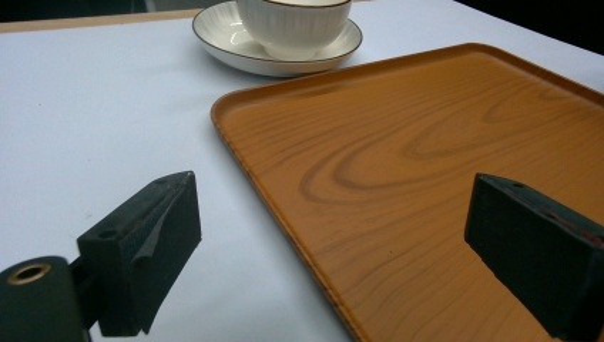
Operator: Which has more distance from the camera: pixel (178, 207) or pixel (334, 59)?
Robot: Pixel (334, 59).
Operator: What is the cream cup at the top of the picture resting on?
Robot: a saucer
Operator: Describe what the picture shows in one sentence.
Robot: A brown wood-grain tray lies on a white surface near a cream cup and saucer, with two dark gripper fingers in the foreground.
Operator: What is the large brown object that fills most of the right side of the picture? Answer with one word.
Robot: tray
Operator: Assess if pixel (352, 328) is at a larger distance from the camera than the bowl at (292, 24). Reply YES or NO.
Robot: NO.
Operator: Could you check if pixel (375, 16) is closer to the camera than 200 millimetres? Reply YES or NO.
Robot: NO.
Operator: Say the depth of pixel (144, 166). A rough figure will do.
Robot: 207 millimetres.
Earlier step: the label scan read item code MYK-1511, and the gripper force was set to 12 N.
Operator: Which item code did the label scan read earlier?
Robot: The label scan read item code MYK-1511.
